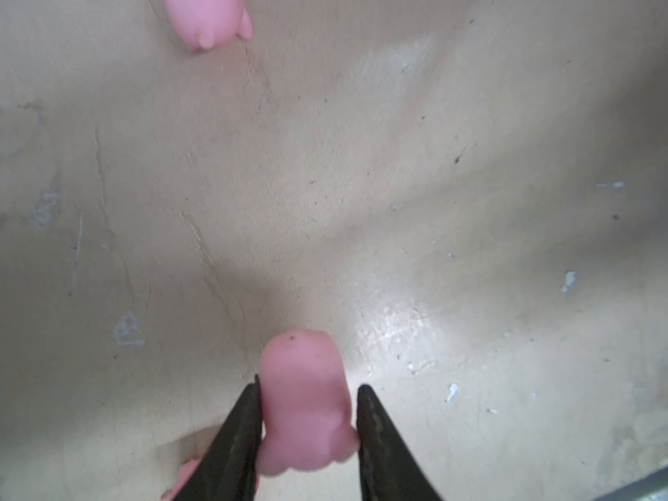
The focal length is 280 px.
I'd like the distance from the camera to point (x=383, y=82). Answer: ~140 millimeters
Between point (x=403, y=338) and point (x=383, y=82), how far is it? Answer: ~121 millimeters
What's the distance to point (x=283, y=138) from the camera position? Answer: ~136 millimeters
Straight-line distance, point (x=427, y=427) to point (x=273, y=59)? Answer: ~191 millimeters
